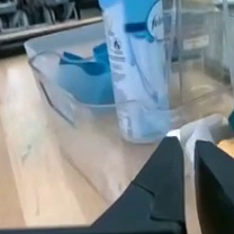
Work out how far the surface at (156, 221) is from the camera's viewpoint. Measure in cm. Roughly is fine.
approximately 6 cm
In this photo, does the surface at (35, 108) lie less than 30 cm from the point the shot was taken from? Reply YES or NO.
NO
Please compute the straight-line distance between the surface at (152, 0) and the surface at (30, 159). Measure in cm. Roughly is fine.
approximately 21 cm
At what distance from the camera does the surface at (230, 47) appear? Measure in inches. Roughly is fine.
approximately 14 in
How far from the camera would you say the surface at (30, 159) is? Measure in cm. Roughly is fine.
approximately 41 cm
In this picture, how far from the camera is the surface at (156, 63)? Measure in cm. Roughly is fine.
approximately 36 cm
